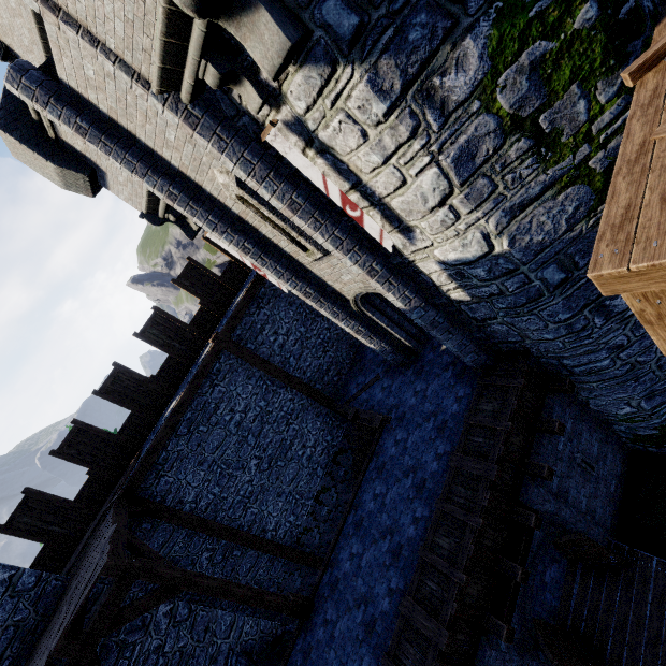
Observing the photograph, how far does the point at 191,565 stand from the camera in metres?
10.4

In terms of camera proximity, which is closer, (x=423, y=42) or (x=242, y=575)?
(x=423, y=42)

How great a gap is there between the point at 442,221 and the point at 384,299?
480cm

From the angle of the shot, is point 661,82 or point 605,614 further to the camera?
point 605,614

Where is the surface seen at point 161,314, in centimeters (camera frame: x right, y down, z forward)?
(-558, -60, 1124)

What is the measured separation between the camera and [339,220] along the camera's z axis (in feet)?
20.8

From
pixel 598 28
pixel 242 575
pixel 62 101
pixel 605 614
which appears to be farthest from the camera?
pixel 242 575

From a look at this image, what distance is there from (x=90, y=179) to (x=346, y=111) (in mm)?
7292

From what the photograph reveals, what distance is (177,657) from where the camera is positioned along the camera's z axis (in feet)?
28.1

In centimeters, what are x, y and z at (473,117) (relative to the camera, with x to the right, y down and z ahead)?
(187, -286, 459)

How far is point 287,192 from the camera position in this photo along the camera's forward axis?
233 inches

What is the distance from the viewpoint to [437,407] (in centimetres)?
899

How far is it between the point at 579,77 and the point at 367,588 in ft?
32.5

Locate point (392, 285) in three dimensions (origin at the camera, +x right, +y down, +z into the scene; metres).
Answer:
(1.22, -0.97, 7.01)

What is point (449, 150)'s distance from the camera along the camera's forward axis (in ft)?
15.8

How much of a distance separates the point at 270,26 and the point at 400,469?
8.87m

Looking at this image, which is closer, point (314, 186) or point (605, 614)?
point (314, 186)

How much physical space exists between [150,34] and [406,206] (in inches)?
159

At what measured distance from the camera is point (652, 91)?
12.0 feet

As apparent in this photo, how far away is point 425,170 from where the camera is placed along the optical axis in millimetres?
4977

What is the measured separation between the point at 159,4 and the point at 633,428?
12540mm

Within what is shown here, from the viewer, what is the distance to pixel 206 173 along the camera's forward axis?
722cm

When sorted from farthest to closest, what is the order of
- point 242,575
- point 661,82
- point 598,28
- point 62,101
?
point 242,575 → point 62,101 → point 598,28 → point 661,82
